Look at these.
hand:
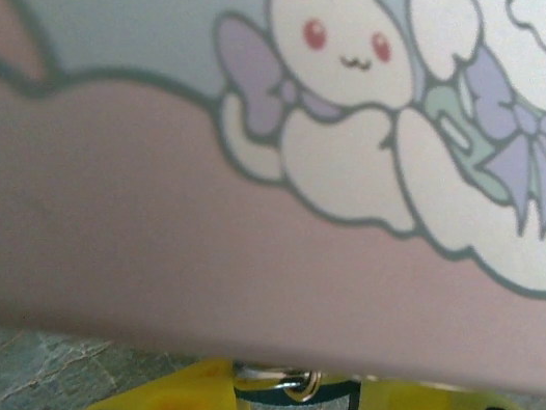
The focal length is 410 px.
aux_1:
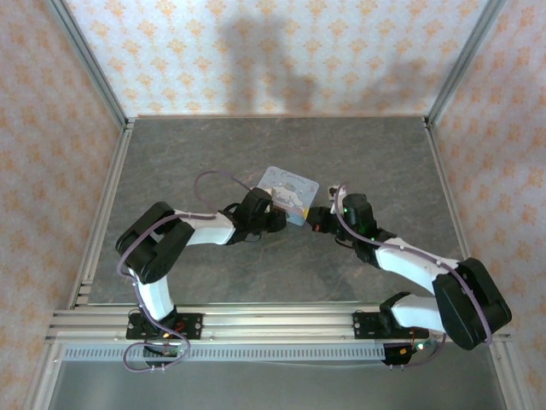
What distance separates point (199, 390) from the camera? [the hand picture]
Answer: 72mm
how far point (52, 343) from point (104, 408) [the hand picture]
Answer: 25mm
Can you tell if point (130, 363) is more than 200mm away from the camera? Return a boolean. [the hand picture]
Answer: false
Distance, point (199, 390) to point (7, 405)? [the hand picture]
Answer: 40mm
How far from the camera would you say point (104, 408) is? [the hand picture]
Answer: 68mm
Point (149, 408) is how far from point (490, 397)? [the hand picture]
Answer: 57mm
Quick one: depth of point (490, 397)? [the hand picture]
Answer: 64mm
